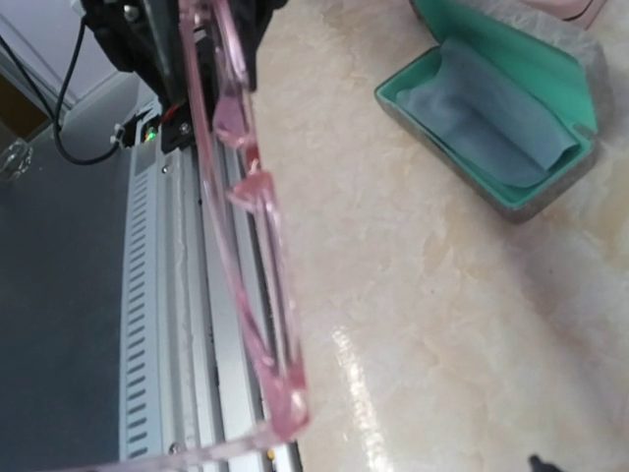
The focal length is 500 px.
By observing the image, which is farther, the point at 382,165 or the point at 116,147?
the point at 116,147

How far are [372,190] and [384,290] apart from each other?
79 millimetres

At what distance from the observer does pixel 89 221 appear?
0.510 meters

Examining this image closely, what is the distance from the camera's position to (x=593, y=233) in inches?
9.57

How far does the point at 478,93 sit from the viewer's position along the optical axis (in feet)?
1.037

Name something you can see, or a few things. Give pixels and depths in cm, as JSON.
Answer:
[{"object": "open case", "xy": [501, 128], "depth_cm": 29.7}, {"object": "sunglasses", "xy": [246, 246], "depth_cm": 36.9}]

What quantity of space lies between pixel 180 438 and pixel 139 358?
0.081 metres

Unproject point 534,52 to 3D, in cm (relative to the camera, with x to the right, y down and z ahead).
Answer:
(11.8, -9.7, 24.2)

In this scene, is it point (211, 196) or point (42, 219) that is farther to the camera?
point (42, 219)

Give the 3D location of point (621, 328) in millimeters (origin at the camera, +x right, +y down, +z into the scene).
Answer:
(147, 43, 211)

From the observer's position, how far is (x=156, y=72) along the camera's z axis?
488 mm

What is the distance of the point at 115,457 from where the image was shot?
1.035 ft

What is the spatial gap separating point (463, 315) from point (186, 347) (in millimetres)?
191

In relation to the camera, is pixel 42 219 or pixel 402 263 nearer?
pixel 402 263

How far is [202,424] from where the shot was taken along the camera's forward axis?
0.299 meters

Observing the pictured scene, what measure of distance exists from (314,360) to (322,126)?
7.86 inches

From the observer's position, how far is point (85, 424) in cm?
34.7

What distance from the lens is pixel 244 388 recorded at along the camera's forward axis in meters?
0.301
